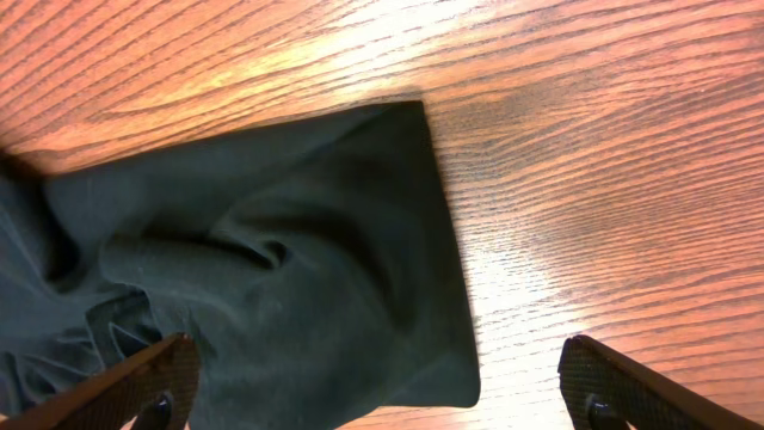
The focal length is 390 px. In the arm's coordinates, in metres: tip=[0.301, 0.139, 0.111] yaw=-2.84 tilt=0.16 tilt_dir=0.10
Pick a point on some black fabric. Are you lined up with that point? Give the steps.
Black fabric: at (256, 239)
Where the gripper would land: (415, 197)
Error right in the image ≈ -0.083 m
Error up in the image ≈ -0.023 m
Image right, in the arm's axes = (cos(yaw), sin(yaw)) = (cos(-2.84), sin(-2.84)) = (-0.955, -0.297)
Image up, in the arm's axes = (-sin(yaw), cos(yaw)) = (0.297, -0.955)
Move = error right × image right + error up × image up = -0.083 × (-0.955, -0.297) + (-0.023) × (0.297, -0.955) = (0.072, 0.047) m
New position = tip + move = (0.301, 0.139) + (0.072, 0.047) = (0.373, 0.186) m
Distance to move = √(0.072² + 0.047²) = 0.086 m
Lined up (within 0.02 m)? 0.086 ≥ 0.02, so no
